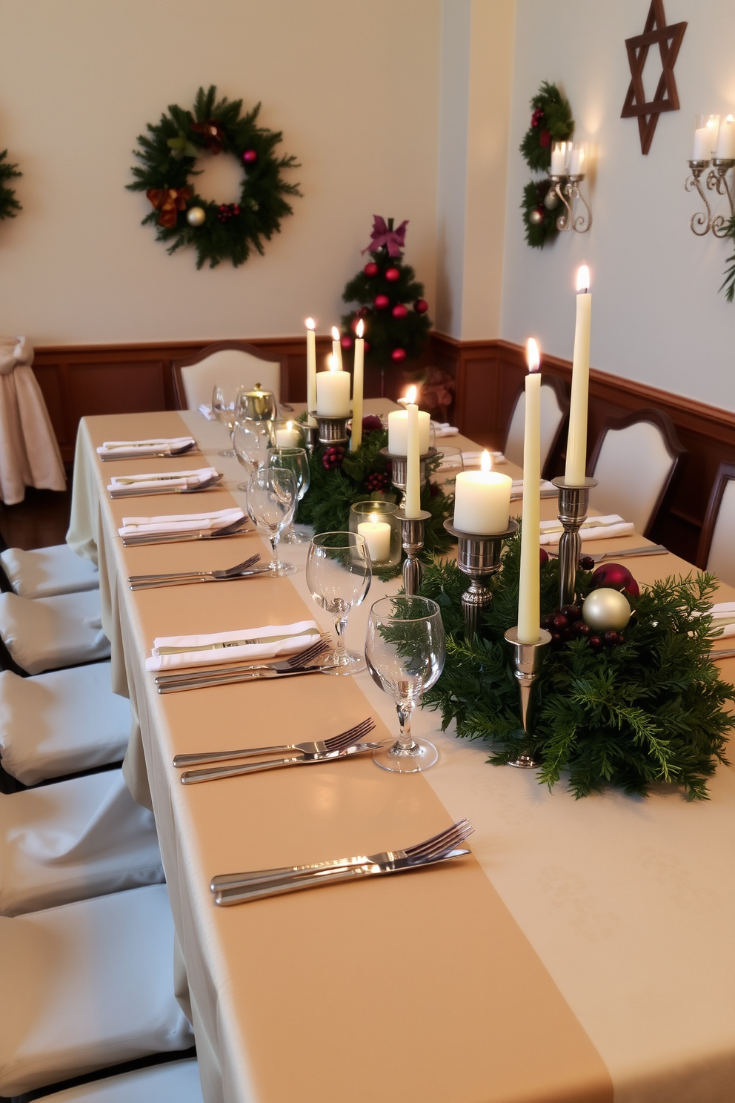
straight-line distance the dinner fork @ x=283, y=747 to the water goblet @ x=404, y=669: 0.16 meters
gripper opening for the water goblet @ x=404, y=669: 0.07 meters
the water goblet @ x=404, y=669 length: 0.17 meters
the dinner fork @ x=283, y=747 overall length: 0.20 meters
